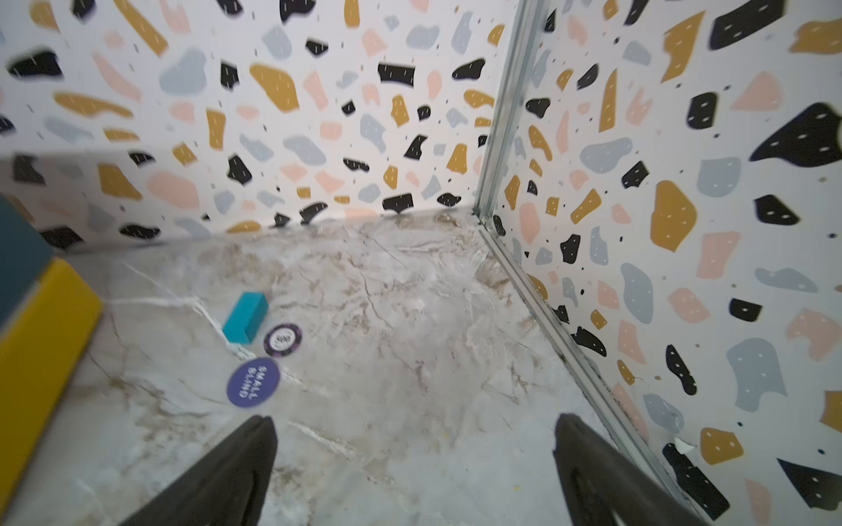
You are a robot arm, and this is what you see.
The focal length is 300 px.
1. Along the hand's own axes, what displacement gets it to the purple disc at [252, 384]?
16.4 cm to the left, 14.7 cm down, 14.9 cm forward.
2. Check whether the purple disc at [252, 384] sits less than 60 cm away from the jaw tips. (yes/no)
Yes.
